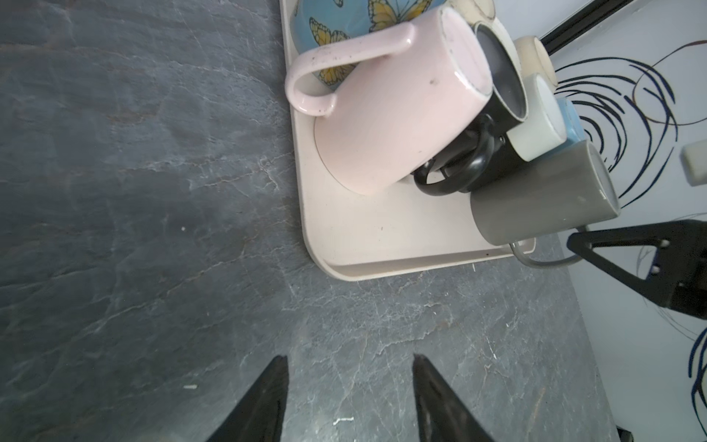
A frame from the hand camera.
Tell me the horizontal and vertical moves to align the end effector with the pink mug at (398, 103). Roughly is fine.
28 mm to the right; 83 mm up
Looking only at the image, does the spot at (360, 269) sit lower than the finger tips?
no
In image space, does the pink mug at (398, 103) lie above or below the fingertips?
above
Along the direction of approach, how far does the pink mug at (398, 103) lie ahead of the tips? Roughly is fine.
approx. 89 mm
